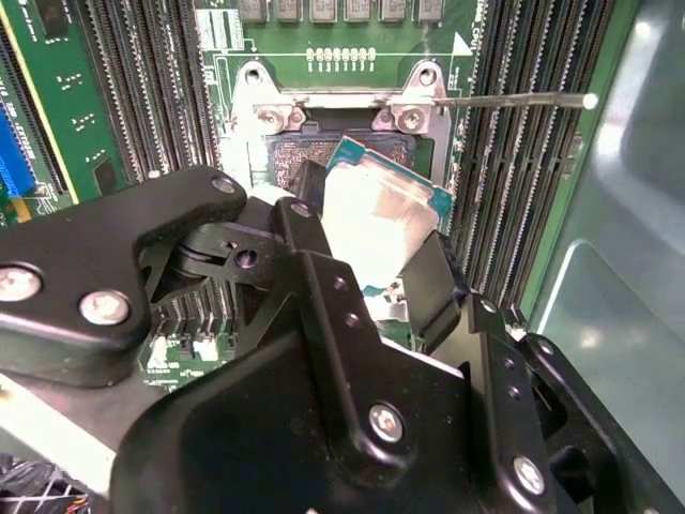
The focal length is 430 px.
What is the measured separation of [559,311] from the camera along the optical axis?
0.181 m

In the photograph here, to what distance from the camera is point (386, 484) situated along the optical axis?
6.0cm

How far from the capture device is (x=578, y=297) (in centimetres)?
16.7

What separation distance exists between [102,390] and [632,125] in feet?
0.545

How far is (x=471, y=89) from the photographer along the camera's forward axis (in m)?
0.140

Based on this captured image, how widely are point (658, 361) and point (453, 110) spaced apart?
0.101m

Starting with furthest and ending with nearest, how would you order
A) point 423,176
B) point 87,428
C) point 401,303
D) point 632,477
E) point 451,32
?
point 401,303 → point 423,176 → point 451,32 → point 632,477 → point 87,428

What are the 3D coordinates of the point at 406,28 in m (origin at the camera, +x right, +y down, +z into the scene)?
(0.020, -0.069, 0.129)

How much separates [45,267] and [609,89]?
166 millimetres

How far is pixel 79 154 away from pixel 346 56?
0.085 m

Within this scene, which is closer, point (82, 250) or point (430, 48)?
point (82, 250)

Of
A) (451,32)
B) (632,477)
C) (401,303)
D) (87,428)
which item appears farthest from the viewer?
(401,303)

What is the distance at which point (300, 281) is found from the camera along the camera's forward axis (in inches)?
3.43

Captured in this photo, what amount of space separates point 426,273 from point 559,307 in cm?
7.7

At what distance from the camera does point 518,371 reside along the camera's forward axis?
0.093 m

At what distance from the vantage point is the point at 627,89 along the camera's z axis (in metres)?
0.139

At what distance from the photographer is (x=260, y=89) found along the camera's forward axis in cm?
13.7

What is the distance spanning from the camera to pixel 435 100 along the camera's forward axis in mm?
136

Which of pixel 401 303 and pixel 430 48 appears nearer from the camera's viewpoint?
pixel 430 48

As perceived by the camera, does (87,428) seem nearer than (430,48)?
Yes

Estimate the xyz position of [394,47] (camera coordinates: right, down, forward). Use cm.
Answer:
(1.7, -6.5, 13.2)

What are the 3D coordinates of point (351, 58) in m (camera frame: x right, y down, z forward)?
(0.003, -0.062, 0.134)

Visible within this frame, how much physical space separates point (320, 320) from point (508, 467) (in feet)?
0.126
